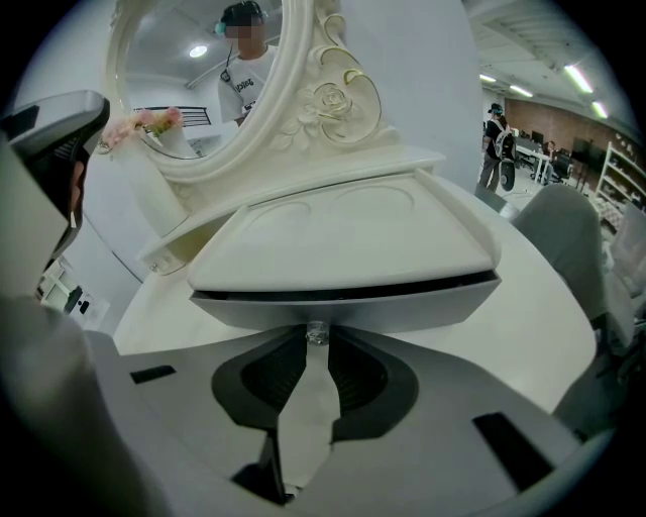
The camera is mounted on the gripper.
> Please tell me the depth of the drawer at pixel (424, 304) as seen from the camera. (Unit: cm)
about 9.3 centimetres
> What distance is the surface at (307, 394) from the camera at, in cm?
about 9.4 centimetres
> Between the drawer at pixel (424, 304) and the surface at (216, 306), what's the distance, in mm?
about 172 millimetres
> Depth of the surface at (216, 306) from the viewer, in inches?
about 4.7 inches
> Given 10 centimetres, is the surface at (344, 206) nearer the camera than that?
no
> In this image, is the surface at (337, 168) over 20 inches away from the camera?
no
